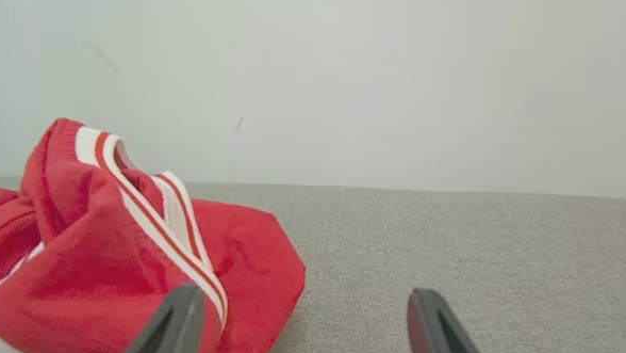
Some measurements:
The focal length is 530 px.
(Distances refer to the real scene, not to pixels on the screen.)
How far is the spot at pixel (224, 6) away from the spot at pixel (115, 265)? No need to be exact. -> Roughly 49 centimetres.
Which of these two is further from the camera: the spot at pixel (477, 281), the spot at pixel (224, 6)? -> The spot at pixel (224, 6).
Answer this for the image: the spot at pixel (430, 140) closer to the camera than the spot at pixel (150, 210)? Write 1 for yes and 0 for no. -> 0
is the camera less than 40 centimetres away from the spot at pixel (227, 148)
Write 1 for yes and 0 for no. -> 0
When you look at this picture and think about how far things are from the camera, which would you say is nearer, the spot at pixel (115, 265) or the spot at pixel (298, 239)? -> The spot at pixel (115, 265).
